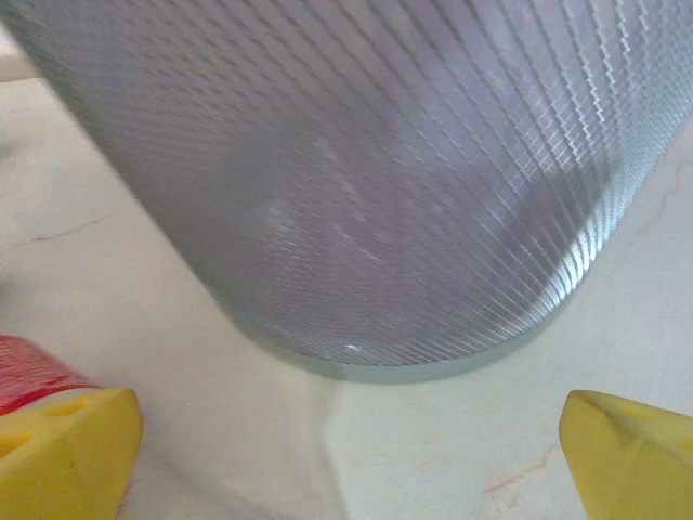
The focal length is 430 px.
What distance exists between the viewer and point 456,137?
0.09m

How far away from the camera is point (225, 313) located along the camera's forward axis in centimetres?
20.6

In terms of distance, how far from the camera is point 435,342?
0.14 m

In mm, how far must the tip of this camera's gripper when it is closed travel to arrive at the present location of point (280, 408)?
87

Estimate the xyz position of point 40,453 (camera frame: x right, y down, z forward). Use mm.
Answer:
(-48, 30, 66)

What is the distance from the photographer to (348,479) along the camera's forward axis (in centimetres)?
15.3

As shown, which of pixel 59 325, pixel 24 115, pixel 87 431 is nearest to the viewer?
pixel 87 431

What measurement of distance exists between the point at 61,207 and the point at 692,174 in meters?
0.38

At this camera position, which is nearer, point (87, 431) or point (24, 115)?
point (87, 431)

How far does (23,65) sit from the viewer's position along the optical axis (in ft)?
1.40

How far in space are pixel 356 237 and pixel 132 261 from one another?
17.9 cm

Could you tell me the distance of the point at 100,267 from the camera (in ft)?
0.78

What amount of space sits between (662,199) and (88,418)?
10.38 inches

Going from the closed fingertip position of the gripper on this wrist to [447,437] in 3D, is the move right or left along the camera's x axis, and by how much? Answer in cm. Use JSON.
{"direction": "right", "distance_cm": 3.7}

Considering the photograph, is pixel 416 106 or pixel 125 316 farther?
pixel 125 316

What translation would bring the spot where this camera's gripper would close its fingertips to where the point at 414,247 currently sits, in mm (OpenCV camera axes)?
(16, -37, 14)

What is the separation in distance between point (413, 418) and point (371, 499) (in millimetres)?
33

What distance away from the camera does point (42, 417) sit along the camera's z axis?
7.7 cm

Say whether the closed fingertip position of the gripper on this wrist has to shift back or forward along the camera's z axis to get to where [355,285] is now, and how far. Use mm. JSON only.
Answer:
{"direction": "forward", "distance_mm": 27}

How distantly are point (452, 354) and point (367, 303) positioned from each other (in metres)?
0.05

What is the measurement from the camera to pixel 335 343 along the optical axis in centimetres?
15.0

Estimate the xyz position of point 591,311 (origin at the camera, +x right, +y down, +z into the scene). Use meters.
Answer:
(0.108, 0.022, 0.184)

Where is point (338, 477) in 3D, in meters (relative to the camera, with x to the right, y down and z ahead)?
(-0.002, 0.079, 0.154)

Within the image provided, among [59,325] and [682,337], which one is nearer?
[682,337]

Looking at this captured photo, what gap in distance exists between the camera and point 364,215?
3.92 inches

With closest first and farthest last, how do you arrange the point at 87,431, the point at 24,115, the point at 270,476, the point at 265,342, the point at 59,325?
the point at 87,431
the point at 270,476
the point at 265,342
the point at 59,325
the point at 24,115

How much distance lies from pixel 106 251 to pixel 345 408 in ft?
0.56
